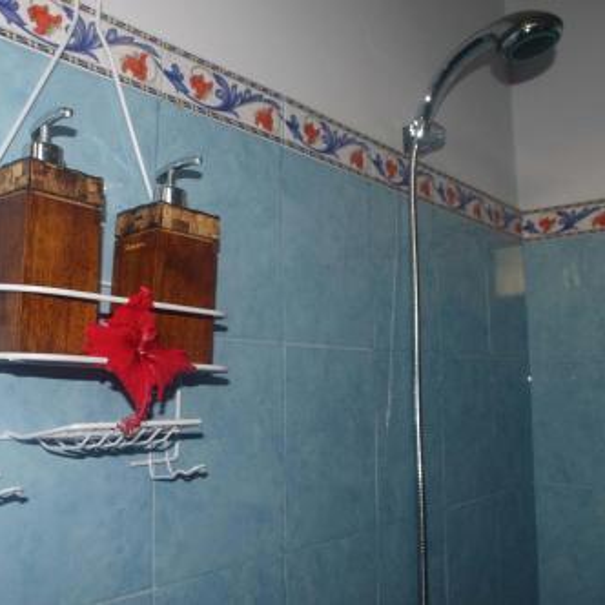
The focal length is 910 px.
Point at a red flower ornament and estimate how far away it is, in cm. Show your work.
Position in the image: (137, 356)
Endpoints: (123, 305), (150, 410)
Apparent size = sqrt((150 - 123)**2 + (410 - 305)**2) = 108 px
Real size ~ 9.2 cm
Depth = focal length * real size / apparent size = 910 * 9.2 / 108 = 77.5 cm
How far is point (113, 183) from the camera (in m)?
0.884
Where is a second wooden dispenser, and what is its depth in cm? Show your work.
Position in the image: (172, 261)
Endpoints: (159, 172), (190, 359)
Apparent size = sqrt((190 - 159)**2 + (359 - 172)**2) = 190 px
Real size ~ 17.5 cm
Depth = focal length * real size / apparent size = 910 * 17.5 / 190 = 83.8 cm
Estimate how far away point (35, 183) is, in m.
0.728
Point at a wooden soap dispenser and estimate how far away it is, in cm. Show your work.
Position in the image: (35, 250)
Endpoints: (24, 352), (51, 113)
Apparent size = sqrt((51 - 24)**2 + (352 - 113)**2) = 241 px
Real size ~ 19.5 cm
Depth = focal length * real size / apparent size = 910 * 19.5 / 241 = 73.6 cm
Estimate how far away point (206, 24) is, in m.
1.000
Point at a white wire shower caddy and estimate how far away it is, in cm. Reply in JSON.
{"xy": [50, 438], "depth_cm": 78.0}
